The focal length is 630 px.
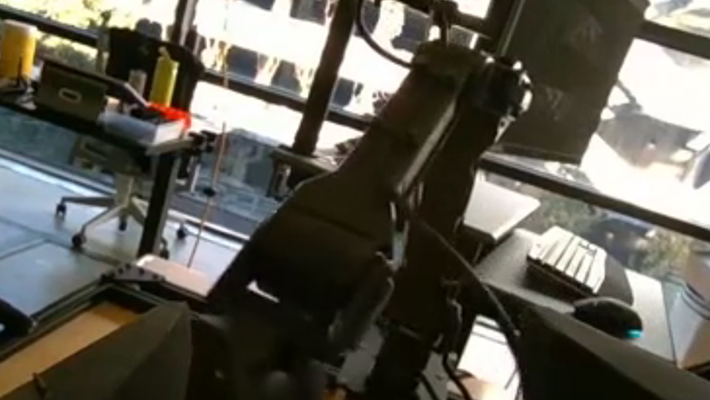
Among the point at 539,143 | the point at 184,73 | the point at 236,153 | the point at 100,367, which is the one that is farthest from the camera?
the point at 236,153

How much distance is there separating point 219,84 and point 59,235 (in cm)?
116.7

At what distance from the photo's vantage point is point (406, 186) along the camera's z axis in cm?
40.0

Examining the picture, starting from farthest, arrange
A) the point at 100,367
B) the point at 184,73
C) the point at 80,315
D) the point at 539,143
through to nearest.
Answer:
the point at 184,73
the point at 539,143
the point at 80,315
the point at 100,367

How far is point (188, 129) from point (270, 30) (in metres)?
1.314

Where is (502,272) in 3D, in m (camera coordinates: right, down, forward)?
(0.261, 0.131, 1.156)

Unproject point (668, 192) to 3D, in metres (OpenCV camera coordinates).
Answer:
(1.535, -0.034, 3.251)

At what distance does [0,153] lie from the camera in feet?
11.905

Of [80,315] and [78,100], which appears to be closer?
[80,315]

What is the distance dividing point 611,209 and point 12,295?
2.805m

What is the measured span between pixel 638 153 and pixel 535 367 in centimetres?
342.5

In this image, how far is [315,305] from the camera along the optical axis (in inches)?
13.32

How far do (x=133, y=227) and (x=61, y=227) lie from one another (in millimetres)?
401

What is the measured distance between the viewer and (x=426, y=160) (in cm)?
42.3

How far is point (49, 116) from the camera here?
198.5 cm

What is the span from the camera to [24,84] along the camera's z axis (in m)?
2.157

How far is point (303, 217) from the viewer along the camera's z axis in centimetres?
36.8

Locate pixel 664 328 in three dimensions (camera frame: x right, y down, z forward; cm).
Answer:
(51.8, 21.8, 109.8)

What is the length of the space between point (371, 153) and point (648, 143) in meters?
3.154

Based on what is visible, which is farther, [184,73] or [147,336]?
[184,73]

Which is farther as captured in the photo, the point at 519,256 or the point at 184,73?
the point at 184,73

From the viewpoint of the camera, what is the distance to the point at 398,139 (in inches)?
16.63

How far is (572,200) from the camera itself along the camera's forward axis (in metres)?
3.297
